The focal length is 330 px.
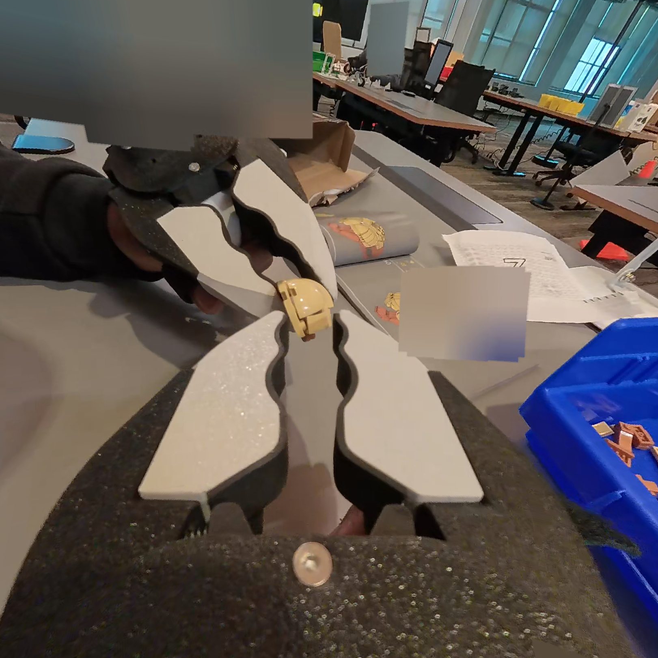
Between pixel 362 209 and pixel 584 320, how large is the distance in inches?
12.26

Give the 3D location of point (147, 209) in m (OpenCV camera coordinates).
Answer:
(-0.096, -0.063, 0.169)

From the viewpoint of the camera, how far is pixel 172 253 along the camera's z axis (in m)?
0.16

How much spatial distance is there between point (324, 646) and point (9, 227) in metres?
0.31

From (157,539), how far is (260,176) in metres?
0.18

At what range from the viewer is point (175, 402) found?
0.264 feet

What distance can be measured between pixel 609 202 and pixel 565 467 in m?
1.66

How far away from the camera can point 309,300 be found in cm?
14.5

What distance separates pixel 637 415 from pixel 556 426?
0.13 metres

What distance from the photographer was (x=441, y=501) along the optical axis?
6.3 centimetres

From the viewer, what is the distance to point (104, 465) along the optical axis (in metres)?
0.06

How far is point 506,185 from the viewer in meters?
4.12

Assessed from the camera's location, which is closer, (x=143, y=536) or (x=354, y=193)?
(x=143, y=536)

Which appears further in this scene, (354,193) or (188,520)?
(354,193)

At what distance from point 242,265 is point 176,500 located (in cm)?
12.1

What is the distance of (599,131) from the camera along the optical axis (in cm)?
353.2

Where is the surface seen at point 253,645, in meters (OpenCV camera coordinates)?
(-0.010, 0.040, 0.040)

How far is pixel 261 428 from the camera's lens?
0.246ft

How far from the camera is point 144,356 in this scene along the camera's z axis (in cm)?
22.5

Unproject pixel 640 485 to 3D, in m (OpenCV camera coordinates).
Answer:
(0.155, 0.079, 0.171)
